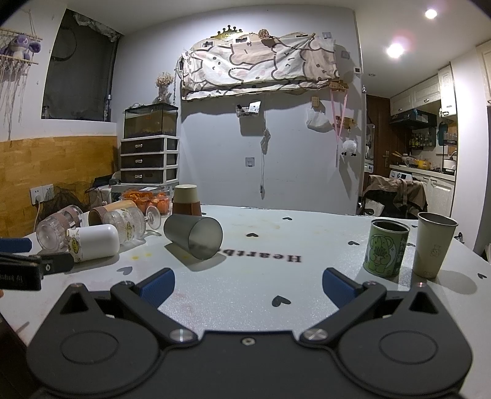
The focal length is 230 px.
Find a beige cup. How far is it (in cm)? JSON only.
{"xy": [435, 229], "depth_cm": 28.0}
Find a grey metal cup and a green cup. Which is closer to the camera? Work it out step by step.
Grey metal cup: at (198, 234), depth ≈ 38.1 cm
Green cup: at (387, 238), depth ≈ 31.5 cm
Compare the depths: 31.5 < 38.1
Closer: green cup
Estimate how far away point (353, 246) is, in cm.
45.6
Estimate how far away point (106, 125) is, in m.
1.338
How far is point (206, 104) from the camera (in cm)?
129.0
